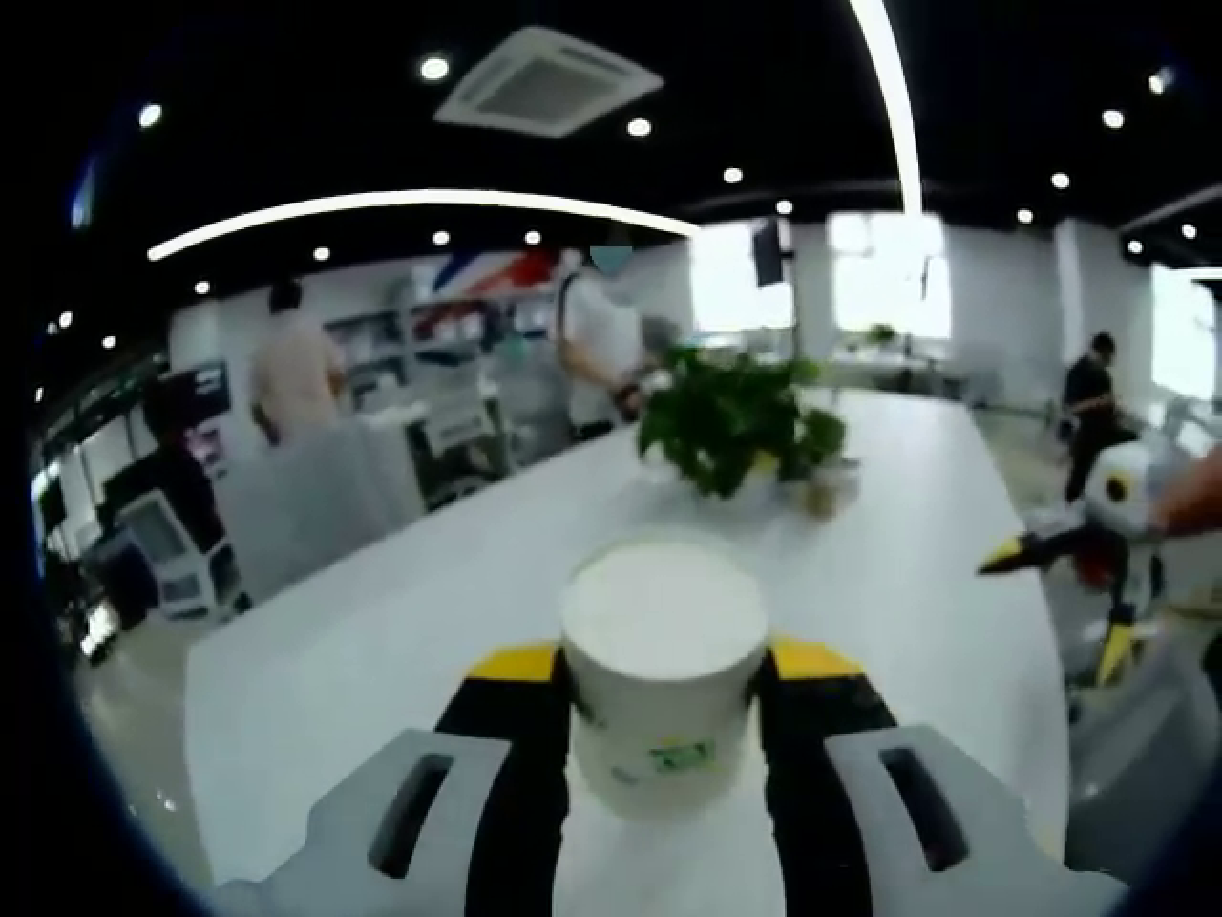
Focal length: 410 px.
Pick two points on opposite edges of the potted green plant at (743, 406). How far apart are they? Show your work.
Actual span ≈ 23.8 cm
Endpoints: (735, 491), (749, 356)
Span in pixels = sqrt((749 - 735)^2 + (491 - 356)^2) = 136 px
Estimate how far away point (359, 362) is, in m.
3.663
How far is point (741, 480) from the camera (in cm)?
68.1
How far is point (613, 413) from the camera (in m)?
1.460
